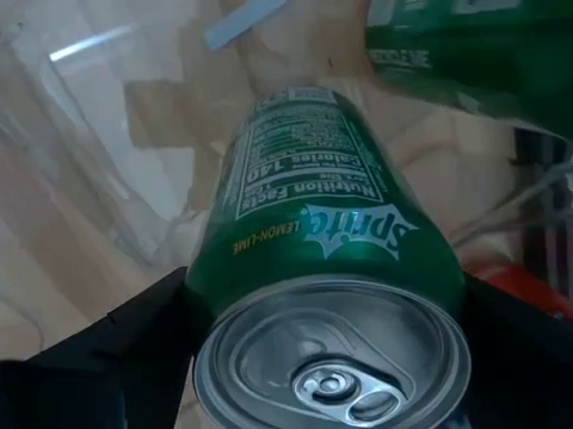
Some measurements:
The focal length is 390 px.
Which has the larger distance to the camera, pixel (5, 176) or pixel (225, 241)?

pixel (5, 176)

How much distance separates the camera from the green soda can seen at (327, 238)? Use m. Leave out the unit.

0.07

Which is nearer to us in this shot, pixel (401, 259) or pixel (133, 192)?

pixel (401, 259)

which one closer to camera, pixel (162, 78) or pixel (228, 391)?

pixel (228, 391)

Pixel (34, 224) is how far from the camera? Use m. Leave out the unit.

0.20

